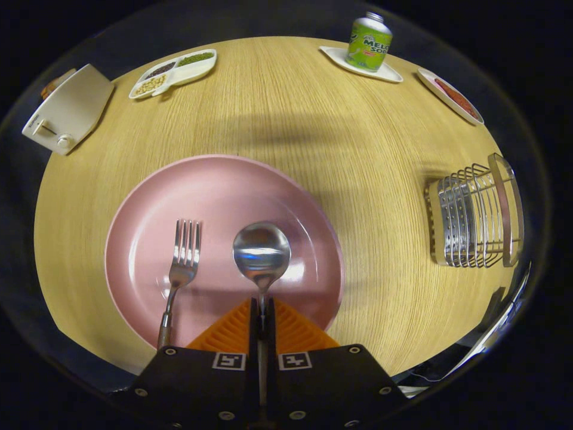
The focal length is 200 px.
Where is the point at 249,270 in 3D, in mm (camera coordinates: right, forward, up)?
(-26, 134, -46)

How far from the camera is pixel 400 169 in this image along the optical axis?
18.8 centimetres

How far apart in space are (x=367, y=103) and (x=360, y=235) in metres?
0.203

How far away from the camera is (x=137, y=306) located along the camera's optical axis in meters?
0.130

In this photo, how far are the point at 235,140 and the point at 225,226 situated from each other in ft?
0.348

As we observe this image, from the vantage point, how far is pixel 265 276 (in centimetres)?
13.5

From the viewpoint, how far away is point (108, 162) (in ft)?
0.591

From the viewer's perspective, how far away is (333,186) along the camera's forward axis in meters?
0.181

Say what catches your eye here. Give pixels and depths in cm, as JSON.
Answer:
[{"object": "shiny spoon", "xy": [261, 251], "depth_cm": 13.6}, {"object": "pink plate", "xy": [211, 186], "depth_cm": 16.1}]

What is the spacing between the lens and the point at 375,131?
19.6 cm

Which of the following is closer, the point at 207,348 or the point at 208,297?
the point at 207,348

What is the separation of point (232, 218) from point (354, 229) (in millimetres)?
110

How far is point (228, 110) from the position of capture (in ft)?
0.645

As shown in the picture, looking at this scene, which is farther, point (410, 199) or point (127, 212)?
point (410, 199)

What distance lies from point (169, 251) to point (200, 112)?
0.192 metres

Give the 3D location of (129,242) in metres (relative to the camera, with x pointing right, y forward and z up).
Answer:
(-0.150, 0.142, -0.030)

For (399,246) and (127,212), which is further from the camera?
(399,246)

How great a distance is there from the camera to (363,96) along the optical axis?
0.689 ft
